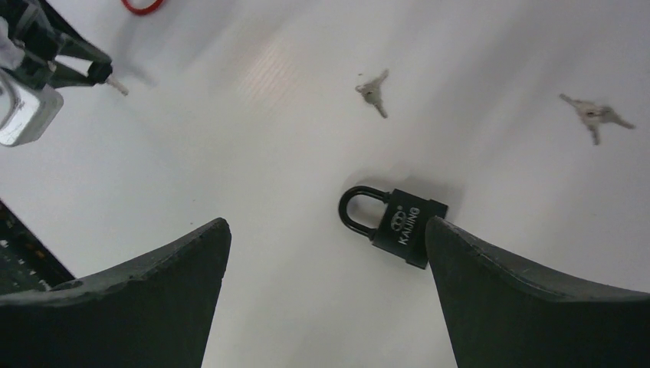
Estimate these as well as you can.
Were the key located at <369, 90> dragged directly toward the gripper, would it drift right or left in this view? -> left
Suppose the image is a map with north at the bottom. Is the key located at <369, 90> north of the black padlock? -> no
